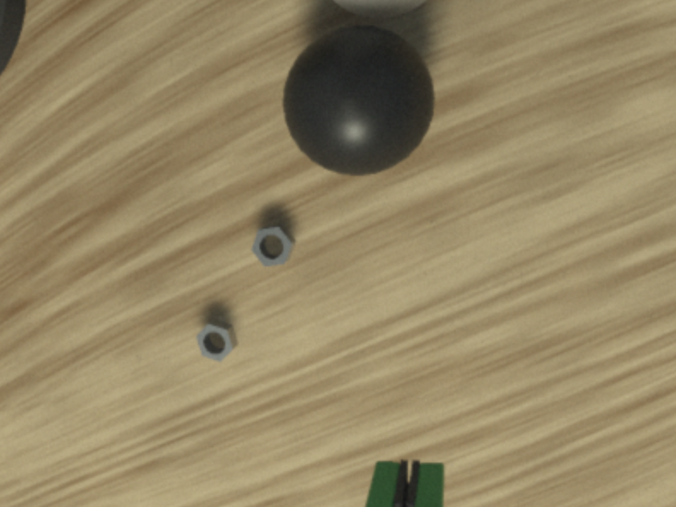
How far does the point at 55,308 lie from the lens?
299 mm

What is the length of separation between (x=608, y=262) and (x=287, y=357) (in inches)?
5.93

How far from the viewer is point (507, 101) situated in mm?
246

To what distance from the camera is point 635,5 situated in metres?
0.229

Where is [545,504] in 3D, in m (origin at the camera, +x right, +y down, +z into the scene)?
(0.100, 0.125, 0.277)

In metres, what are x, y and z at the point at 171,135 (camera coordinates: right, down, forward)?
(-0.076, -0.053, 0.272)

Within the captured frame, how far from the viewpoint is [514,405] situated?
0.270 m

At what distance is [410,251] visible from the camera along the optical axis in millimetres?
264

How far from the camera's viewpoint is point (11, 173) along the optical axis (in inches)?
11.41

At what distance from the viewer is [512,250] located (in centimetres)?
25.7

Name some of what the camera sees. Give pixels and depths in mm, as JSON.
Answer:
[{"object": "ball", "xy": [359, 99], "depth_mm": 201}, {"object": "nut", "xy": [209, 347], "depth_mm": 283}]

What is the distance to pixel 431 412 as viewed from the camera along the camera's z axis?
277mm
